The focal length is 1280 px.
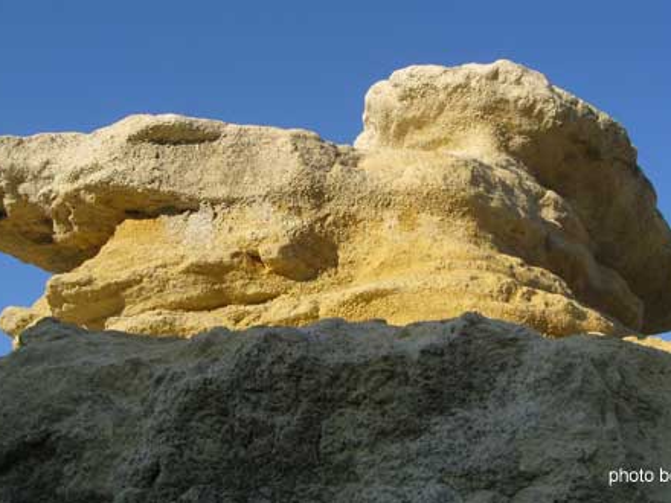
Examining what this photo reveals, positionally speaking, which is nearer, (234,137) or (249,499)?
(249,499)

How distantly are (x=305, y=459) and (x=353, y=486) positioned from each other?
0.15m

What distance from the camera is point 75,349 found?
4132mm

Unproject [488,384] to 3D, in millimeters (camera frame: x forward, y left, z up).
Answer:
(3375, -404, -351)

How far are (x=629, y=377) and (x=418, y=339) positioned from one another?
0.61 meters

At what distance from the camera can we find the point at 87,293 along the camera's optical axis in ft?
21.9

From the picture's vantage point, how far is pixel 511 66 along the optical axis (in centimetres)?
779

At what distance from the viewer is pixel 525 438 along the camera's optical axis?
10.5ft

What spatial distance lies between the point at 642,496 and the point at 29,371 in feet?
6.19

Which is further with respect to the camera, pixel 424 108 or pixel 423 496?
pixel 424 108

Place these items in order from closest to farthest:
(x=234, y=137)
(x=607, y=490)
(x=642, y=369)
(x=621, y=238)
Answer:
(x=607, y=490)
(x=642, y=369)
(x=234, y=137)
(x=621, y=238)

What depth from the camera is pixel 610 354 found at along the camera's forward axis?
3.62 m

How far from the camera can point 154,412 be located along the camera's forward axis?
3.44 meters

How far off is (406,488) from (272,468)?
1.16 feet

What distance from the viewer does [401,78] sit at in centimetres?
812

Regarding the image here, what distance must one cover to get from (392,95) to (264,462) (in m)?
5.06

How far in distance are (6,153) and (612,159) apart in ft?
11.9

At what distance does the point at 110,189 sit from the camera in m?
6.72

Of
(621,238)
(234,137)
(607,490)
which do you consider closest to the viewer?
(607,490)

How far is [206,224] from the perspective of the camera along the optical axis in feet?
21.9

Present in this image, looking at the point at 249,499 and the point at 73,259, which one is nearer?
the point at 249,499

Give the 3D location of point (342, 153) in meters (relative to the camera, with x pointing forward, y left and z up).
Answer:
(6.97, -0.04, 0.53)

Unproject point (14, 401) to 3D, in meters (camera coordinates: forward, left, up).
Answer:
(3.75, 0.93, -0.44)
